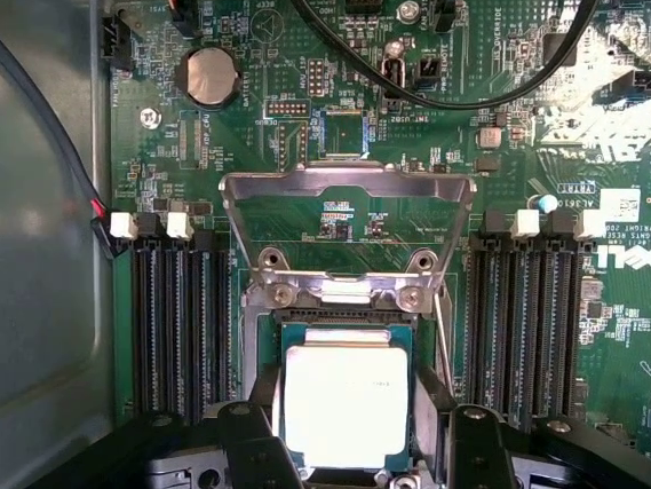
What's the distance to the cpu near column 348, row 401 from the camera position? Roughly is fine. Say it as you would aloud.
Six inches

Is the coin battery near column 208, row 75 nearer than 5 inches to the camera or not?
Nope

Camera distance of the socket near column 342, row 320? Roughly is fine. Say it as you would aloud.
Six inches

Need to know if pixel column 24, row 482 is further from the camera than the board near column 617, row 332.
Nope

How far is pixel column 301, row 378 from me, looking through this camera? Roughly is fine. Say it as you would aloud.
Six inches

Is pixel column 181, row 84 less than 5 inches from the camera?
Nope

